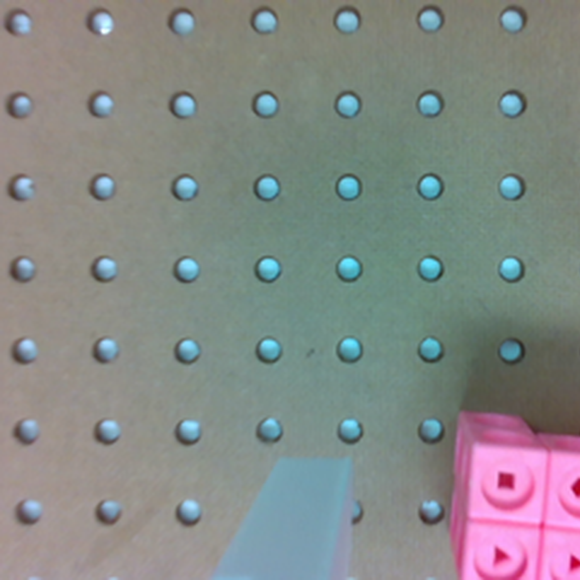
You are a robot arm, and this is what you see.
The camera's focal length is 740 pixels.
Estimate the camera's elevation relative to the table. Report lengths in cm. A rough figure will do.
19 centimeters.

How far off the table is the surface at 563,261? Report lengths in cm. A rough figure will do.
0 centimeters.

